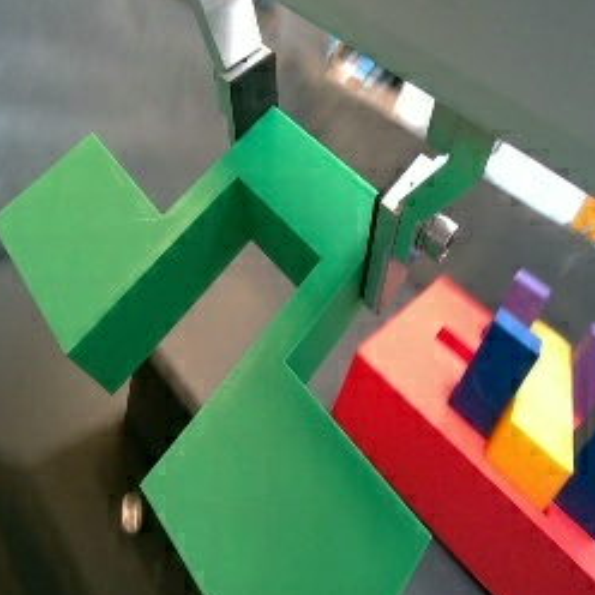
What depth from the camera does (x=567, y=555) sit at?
20.8 cm

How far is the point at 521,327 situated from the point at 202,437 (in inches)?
9.01

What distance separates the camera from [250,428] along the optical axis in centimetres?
10.5

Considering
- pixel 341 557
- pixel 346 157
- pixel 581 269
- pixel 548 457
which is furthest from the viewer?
pixel 346 157

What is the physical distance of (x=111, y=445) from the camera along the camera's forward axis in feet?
0.648

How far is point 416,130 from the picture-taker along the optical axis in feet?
1.765

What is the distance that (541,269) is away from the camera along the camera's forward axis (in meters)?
0.464

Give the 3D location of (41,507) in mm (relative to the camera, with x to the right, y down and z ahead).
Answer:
(-115, 71, 165)

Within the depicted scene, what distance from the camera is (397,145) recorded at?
0.549m

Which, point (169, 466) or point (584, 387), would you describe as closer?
point (169, 466)

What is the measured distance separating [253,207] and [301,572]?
9.7 centimetres

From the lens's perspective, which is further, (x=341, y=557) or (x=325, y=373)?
(x=325, y=373)

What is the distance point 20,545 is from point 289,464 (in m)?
0.133

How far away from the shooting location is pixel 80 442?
0.192 m

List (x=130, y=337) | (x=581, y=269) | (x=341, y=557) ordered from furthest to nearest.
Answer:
(x=581, y=269)
(x=130, y=337)
(x=341, y=557)

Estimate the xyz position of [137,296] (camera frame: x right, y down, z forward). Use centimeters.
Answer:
(-5.7, 0.0, 13.4)

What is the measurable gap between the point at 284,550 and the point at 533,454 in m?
0.195

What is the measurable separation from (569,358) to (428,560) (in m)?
0.212

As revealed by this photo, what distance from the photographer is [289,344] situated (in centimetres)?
11.5

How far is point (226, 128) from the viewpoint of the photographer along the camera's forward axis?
469 mm

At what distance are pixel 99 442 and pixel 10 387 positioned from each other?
0.193ft

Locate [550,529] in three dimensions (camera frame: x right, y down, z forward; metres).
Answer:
(0.147, 0.101, 0.217)

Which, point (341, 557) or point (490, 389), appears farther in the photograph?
point (490, 389)
